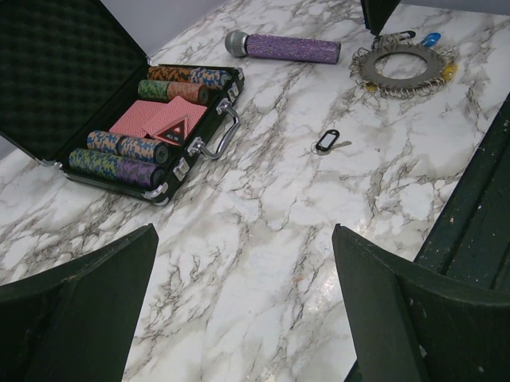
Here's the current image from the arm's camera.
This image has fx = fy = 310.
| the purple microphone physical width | 0.039 metres. |
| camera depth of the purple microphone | 0.627 metres. |
